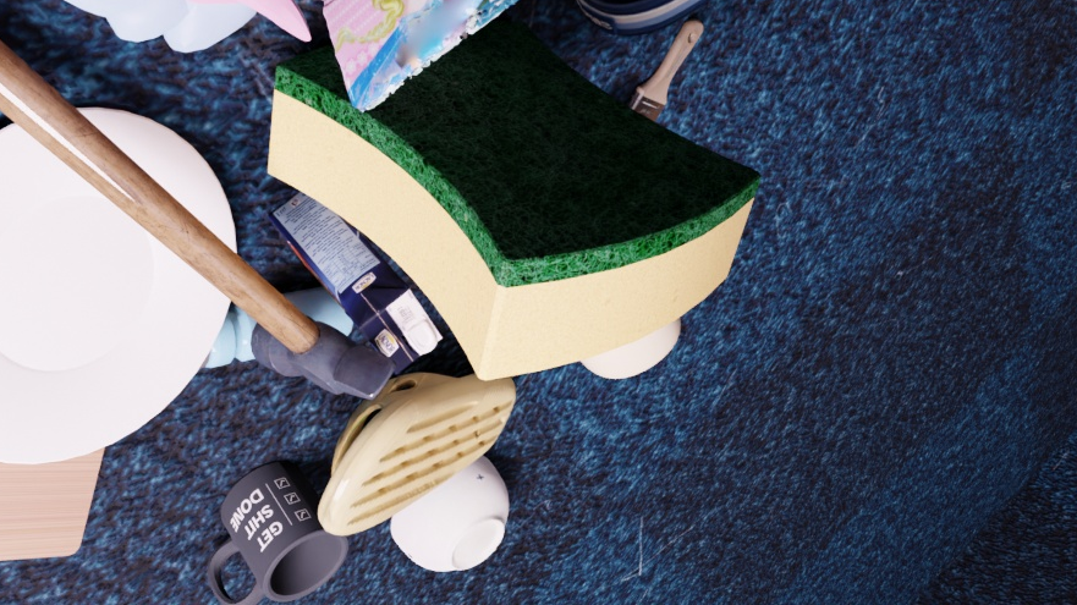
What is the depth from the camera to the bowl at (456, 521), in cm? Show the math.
Edges: (402, 552), (505, 484)
Real span across the view: about 11.3 cm
Span in pixels = sqrt((505 - 402)^2 + (552 - 484)^2) = 123 px
Focal length: about 1120 px
Distance from the camera = focal length * real span / span in pixels = 1120 * 11.3 / 123 = 102.9 cm
